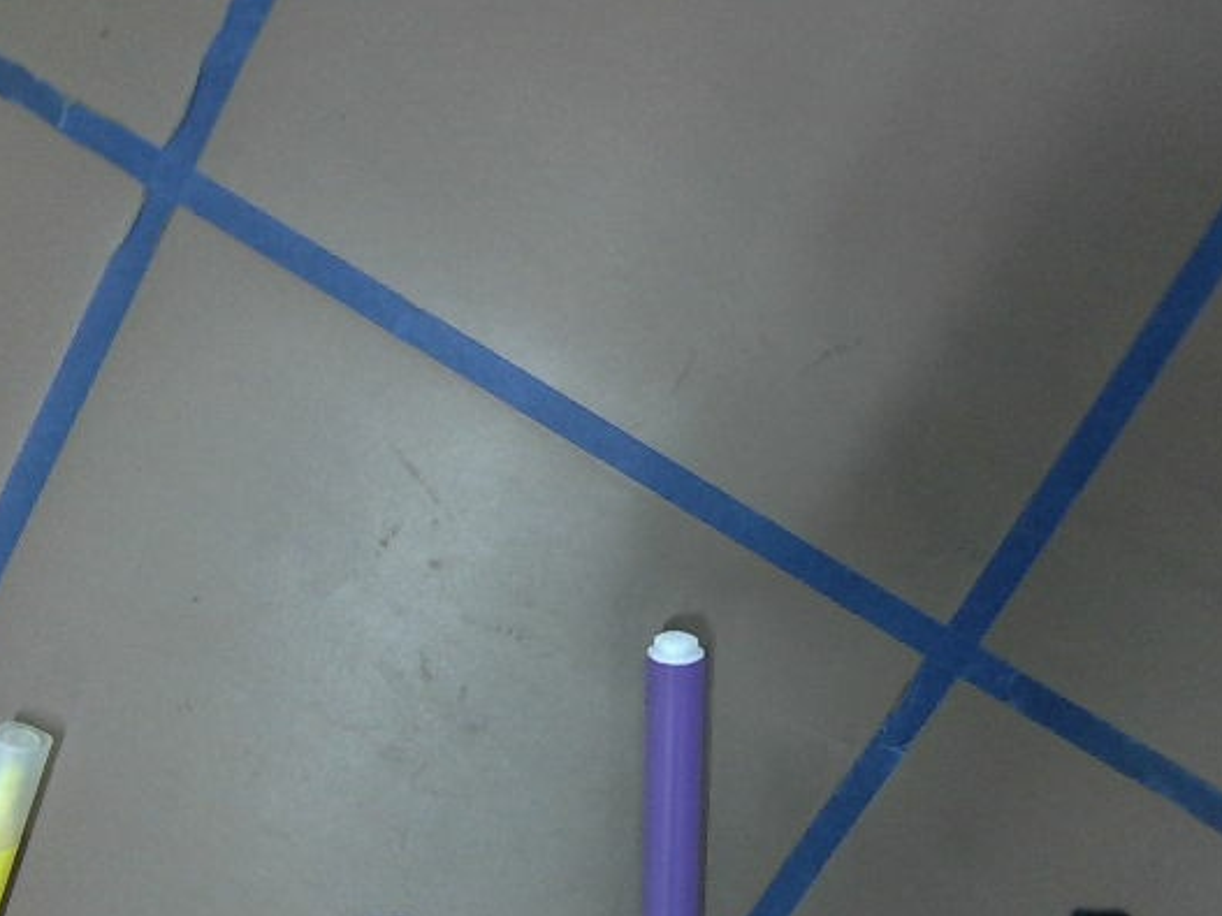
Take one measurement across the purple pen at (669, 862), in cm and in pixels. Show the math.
Actual size ≈ 1.7 cm
Edges: (644, 862), (704, 863)
Size in the image = sqrt((704 - 644)^2 + (863 - 862)^2) = 60 px
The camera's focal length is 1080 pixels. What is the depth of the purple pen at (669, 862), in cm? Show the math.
Depth = focal length * actual size / size in the image = 1080 * 1.7 / 60 = 30.6 cm
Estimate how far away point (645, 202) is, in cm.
27.5
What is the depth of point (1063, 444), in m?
0.279
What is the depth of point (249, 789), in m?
0.316
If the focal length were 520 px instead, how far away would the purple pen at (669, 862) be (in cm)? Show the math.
Depth = focal length * actual size / size in the image = 520 * 1.7 / 60 = 14.7 cm
